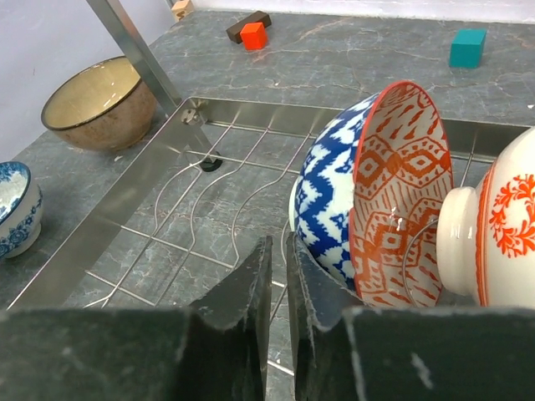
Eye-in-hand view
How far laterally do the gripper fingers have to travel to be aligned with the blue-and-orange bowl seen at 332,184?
Right by 1.9 cm.
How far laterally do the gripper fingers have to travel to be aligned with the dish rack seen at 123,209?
Left by 12.0 cm.
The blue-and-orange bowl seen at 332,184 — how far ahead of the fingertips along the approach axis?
0.6 cm.
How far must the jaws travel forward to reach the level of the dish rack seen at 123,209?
8.6 cm.
